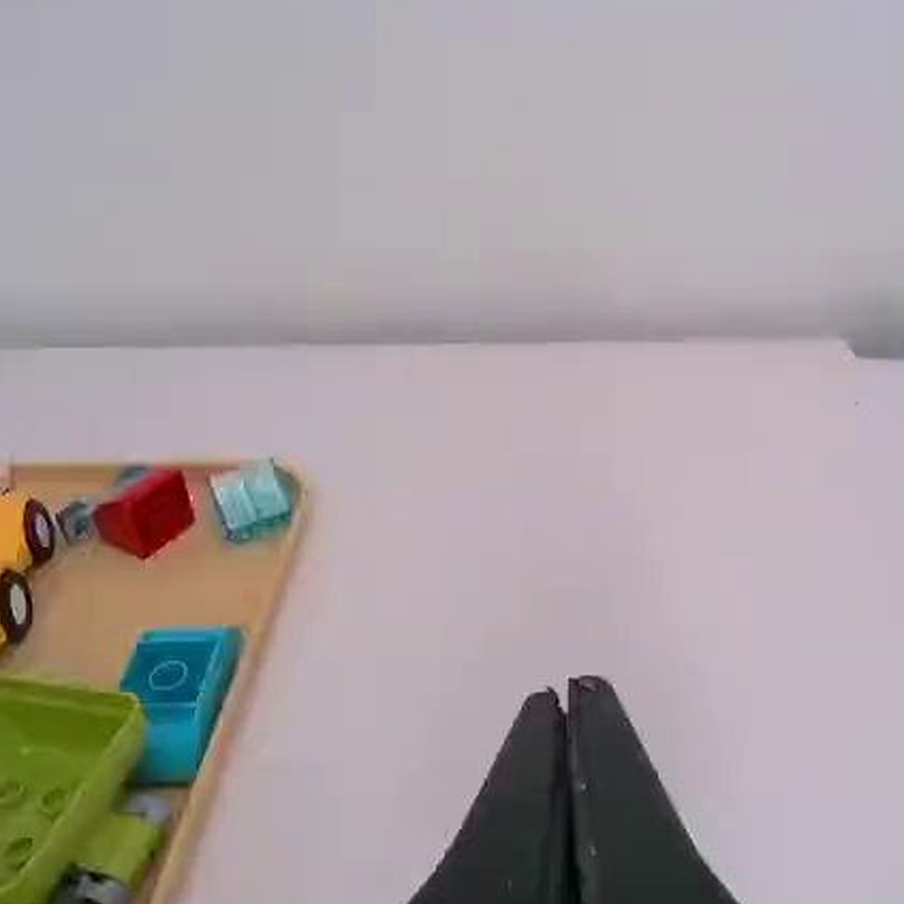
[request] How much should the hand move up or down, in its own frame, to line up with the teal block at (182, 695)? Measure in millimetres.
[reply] It's 142 mm down.
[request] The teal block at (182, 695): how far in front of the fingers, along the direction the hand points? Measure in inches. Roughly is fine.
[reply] The teal block at (182, 695): 6 in.
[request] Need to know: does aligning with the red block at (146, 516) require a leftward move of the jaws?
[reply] yes
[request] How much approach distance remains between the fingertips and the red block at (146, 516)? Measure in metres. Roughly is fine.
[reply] Roughly 0.25 m ahead of the tips.
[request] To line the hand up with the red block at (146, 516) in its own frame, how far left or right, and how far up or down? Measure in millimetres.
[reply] You'd move 190 mm to the left and 129 mm down.
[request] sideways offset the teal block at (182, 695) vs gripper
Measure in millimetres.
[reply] Something like 136 mm to the left.
